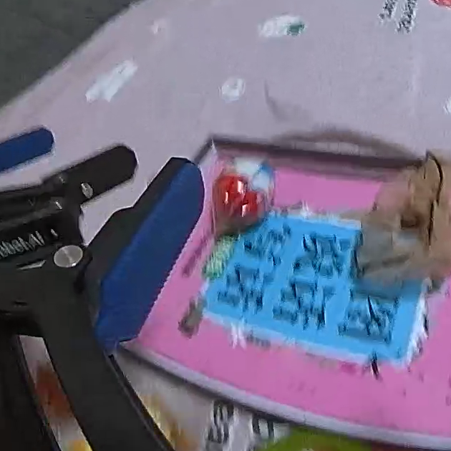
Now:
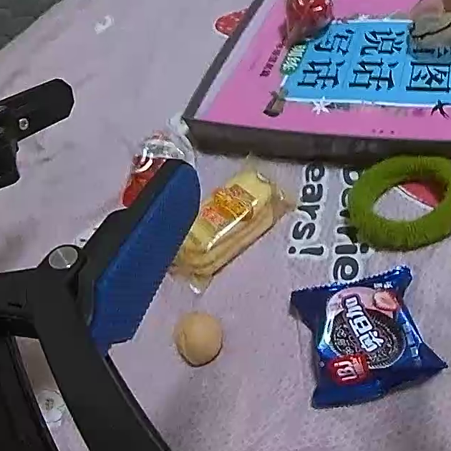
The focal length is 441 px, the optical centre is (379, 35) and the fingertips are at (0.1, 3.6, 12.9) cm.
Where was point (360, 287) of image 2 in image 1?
out of view
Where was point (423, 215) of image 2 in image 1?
out of view
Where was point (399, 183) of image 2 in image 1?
out of view
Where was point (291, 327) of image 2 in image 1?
out of view
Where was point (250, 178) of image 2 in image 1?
[154, 404]
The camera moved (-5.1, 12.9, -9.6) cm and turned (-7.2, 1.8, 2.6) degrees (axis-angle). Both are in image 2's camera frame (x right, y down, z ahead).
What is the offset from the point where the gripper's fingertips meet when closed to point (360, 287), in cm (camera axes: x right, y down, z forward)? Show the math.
Match in image 1: out of view, so can't triangulate
Depth ≈ 21.4 cm
Right of the camera ≈ -1.0 cm
Down from the camera ≈ 13.9 cm
From the fingertips = (right, down, depth) − fingertips = (-1.0, 13.9, 21.4) − (0.1, 3.6, 12.9) = (-1.1, 10.3, 8.5) cm
Is that point where the fingertips would close? no
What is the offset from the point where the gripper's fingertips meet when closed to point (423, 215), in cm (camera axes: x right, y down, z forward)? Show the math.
Match in image 1: out of view, so can't triangulate
Depth ≈ 25.8 cm
Right of the camera ≈ 2.8 cm
Down from the camera ≈ 11.2 cm
From the fingertips = (right, down, depth) − fingertips = (2.8, 11.2, 25.8) − (0.1, 3.6, 12.9) = (2.7, 7.6, 12.9) cm
Is that point where the fingertips would close? no
